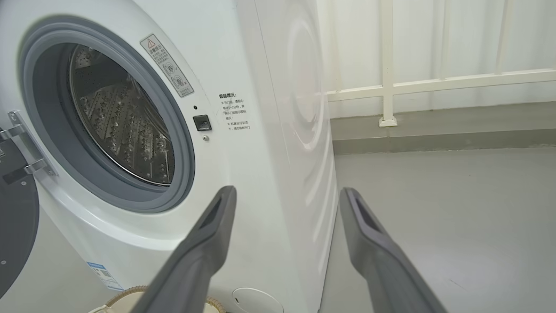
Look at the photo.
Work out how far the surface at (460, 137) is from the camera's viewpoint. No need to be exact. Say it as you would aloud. ninety-three centimetres
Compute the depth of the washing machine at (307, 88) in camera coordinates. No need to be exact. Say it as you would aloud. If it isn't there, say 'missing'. forty-eight centimetres
